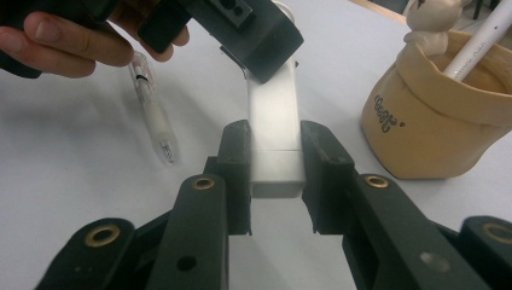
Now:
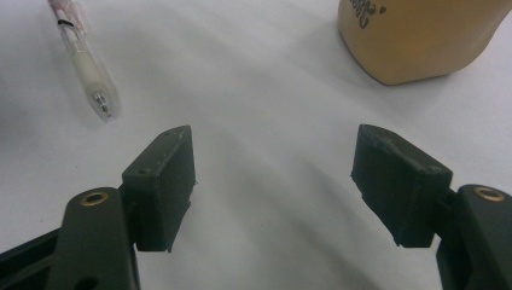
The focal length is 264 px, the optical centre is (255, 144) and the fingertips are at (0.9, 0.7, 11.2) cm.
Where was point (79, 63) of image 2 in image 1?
[151, 113]
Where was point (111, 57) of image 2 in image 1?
[175, 112]
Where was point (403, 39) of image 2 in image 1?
[416, 148]
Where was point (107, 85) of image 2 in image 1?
[171, 135]
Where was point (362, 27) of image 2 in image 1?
[384, 131]
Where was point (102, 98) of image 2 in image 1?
[167, 146]
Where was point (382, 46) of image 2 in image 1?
[398, 149]
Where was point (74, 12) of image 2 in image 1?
[147, 69]
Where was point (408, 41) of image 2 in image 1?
[419, 150]
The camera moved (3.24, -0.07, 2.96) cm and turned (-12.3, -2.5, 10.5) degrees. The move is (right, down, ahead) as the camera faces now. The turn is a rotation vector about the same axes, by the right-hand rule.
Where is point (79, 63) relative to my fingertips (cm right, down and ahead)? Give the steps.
In image 1: (151, 113)
Lens distortion: small
With the camera's turn undone = (151, 113) rotated by (12.3, 2.5, -10.5) degrees = (151, 74)
Parallax in x = 151 - 79 = 72 px
Pixels from centre = 151 - 255 = -104 px
Depth = (focal length · move right - pixels from centre · move ahead) / parallax = (264 · 3.24 - (-104) · 2.96) / 72 = (855.36 - (-307.84)) / 72 = 1163.2 / 72 = 16.2 cm
Right of the camera ≈ -11.0 cm
Down from the camera ≈ -5.0 cm
Offset = (right, down, depth) - fingertips = (-11.0, -5.0, 16.2) - (0.9, 0.7, 11.2) = (-11.9, -5.7, 5.0) cm
Between the fingers? no
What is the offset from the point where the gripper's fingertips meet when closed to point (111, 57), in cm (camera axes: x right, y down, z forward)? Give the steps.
In image 1: (175, 112)
Lens distortion: small
With the camera's turn undone = (175, 112) rotated by (12.3, 2.5, -10.5) degrees = (174, 68)
Parallax in x = 174 - 111 = 63 px
Pixels from centre = 174 - 255 = -81 px
Depth = (focal length · move right - pixels from centre · move ahead) / parallax = (264 · 3.24 - (-81) · 2.96) / 63 = (855.36 - (-239.76)) / 63 = 1095.12 / 63 = 17.4 cm
Right of the camera ≈ -9.6 cm
Down from the camera ≈ -5.9 cm
Offset = (right, down, depth) - fingertips = (-9.6, -5.9, 17.4) - (0.9, 0.7, 11.2) = (-10.5, -6.6, 6.2) cm
Between the fingers? no
